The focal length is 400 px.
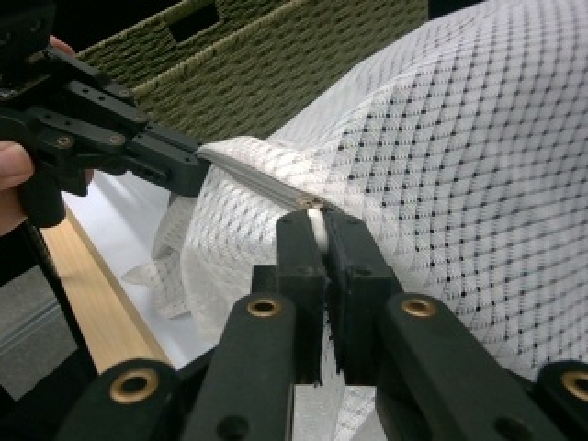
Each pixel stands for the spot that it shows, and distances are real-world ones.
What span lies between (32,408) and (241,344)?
432 mm

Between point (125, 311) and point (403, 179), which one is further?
point (125, 311)

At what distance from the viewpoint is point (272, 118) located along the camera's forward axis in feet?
1.356

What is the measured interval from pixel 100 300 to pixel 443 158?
0.332 metres

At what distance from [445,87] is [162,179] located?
0.140 m

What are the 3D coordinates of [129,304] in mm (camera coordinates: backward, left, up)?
(-325, 136, -69)

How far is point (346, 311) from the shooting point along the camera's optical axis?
0.078 m

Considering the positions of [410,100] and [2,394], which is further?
[2,394]

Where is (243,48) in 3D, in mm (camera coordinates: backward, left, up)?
(-364, 47, 158)

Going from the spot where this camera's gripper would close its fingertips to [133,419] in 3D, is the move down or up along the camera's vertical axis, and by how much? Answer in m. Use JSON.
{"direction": "down", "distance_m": 0.019}

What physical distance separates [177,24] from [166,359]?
498 millimetres

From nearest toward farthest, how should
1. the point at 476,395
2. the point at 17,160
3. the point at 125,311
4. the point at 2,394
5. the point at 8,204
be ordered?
the point at 476,395 < the point at 17,160 < the point at 8,204 < the point at 125,311 < the point at 2,394

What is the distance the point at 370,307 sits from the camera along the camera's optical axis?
7.7 centimetres

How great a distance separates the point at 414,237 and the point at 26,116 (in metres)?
0.183

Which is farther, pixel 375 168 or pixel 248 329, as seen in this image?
pixel 375 168

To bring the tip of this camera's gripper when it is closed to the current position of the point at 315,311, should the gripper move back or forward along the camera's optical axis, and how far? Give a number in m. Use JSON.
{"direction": "back", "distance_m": 0.035}

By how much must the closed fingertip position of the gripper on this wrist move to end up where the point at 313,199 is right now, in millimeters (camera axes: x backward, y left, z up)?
(-7, 0, 13)

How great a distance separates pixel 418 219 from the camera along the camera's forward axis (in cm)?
11.4

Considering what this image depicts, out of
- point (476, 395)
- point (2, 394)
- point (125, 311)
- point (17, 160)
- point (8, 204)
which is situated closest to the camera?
point (476, 395)

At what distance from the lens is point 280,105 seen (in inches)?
16.26

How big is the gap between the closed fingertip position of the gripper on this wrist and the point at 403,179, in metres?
0.032

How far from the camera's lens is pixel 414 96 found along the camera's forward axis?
12.1cm

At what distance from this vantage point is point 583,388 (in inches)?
2.21

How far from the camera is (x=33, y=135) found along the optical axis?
18.4 cm

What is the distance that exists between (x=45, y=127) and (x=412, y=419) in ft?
0.664

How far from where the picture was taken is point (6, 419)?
37.3 cm

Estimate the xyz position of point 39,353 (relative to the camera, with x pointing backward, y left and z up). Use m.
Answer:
(-1.200, 0.784, -0.411)
